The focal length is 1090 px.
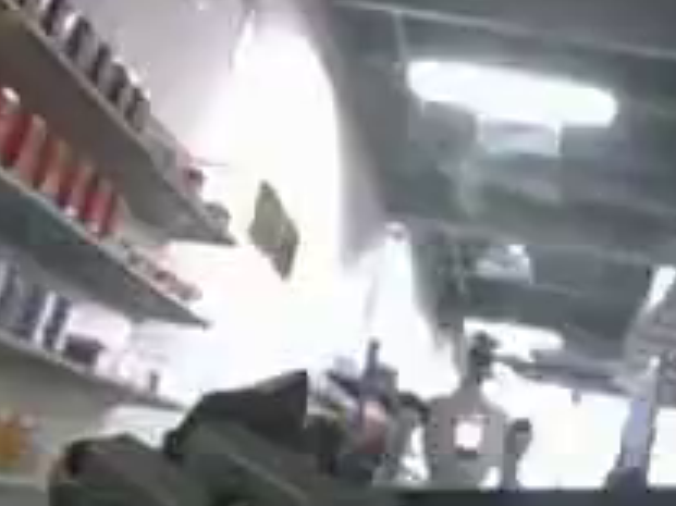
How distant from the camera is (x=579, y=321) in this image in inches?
344.90

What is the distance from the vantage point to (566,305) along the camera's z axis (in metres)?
8.801

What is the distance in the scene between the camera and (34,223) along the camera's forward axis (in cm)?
310.3

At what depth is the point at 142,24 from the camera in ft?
13.619

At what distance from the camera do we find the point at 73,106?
10.230 feet

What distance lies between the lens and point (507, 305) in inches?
353.51
